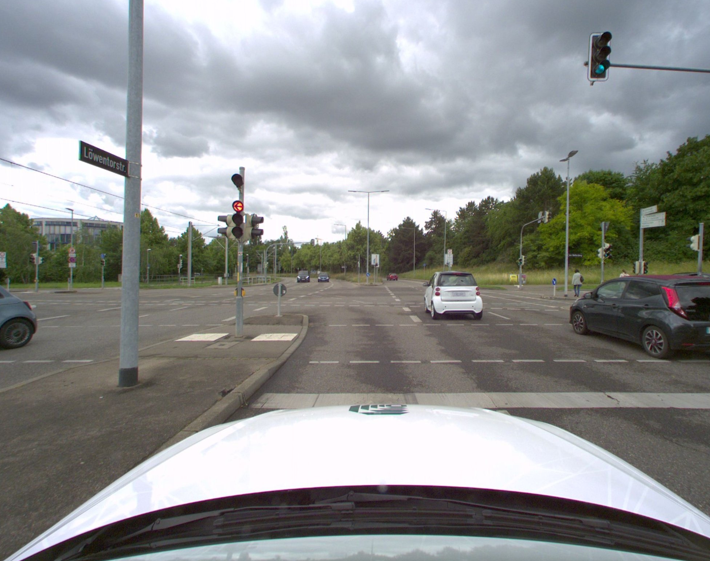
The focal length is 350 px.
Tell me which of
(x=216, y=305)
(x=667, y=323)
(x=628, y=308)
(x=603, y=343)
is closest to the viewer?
(x=667, y=323)

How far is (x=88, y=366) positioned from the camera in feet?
18.8

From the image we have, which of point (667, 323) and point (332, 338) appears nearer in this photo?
point (667, 323)

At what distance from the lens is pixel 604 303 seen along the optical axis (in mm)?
7340

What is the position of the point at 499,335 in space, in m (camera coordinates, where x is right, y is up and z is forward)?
(3.45, -1.28, 8.23)

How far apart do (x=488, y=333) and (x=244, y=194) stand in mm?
6650

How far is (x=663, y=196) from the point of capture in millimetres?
43137

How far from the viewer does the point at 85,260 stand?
47.5 metres

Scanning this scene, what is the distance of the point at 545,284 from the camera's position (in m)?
35.8

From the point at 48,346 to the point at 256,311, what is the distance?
658cm

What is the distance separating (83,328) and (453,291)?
10.7m

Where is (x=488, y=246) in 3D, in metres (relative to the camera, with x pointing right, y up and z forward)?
(27.34, 6.70, 70.08)

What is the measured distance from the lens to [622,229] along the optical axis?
4438 centimetres

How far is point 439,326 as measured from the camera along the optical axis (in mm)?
9567

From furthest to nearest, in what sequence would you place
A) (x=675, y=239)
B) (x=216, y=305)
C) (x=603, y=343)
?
(x=675, y=239)
(x=216, y=305)
(x=603, y=343)

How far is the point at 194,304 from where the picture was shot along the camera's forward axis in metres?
18.1

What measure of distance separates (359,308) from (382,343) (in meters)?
7.05

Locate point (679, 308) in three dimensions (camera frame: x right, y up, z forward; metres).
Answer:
(5.33, -0.46, 5.52)

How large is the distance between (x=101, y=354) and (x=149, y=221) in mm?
66379

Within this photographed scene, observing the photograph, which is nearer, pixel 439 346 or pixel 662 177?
pixel 439 346

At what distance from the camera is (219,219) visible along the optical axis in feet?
27.1

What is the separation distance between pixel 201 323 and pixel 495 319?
9063 mm

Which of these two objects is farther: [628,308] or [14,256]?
[14,256]
